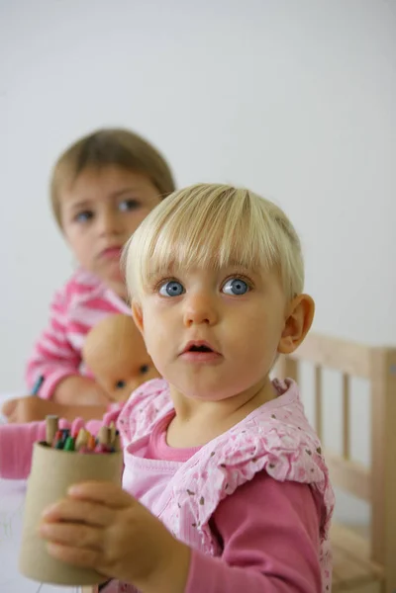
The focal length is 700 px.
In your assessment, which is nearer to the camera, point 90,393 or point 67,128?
point 90,393

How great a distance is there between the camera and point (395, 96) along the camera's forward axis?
5.53ft

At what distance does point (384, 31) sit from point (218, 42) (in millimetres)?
394

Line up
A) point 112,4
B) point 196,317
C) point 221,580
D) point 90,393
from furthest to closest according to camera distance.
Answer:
1. point 112,4
2. point 90,393
3. point 196,317
4. point 221,580

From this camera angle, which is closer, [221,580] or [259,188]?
[221,580]

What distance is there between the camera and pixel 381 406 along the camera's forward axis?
3.32 feet

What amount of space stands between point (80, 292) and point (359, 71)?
91 centimetres

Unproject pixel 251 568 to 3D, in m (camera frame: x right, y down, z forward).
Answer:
(0.04, 0.18, 0.47)

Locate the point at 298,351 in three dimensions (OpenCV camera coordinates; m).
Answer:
(0.18, 0.10, 1.23)

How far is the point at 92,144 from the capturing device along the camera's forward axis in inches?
42.1

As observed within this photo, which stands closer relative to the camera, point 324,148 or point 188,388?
point 188,388

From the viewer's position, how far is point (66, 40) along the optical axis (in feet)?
5.15

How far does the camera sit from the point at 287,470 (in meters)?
0.51

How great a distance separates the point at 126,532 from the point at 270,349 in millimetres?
221

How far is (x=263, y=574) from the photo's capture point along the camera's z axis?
0.47 metres

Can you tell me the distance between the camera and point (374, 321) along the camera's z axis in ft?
5.86

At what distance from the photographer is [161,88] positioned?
1.66m

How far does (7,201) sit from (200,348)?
1200mm

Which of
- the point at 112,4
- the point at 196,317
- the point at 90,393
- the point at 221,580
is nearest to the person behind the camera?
the point at 221,580

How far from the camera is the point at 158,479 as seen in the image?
63 cm

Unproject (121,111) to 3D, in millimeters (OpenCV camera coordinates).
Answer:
(-182, -441, 1669)

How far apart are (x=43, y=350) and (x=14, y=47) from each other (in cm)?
73

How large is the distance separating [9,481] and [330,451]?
0.61 meters
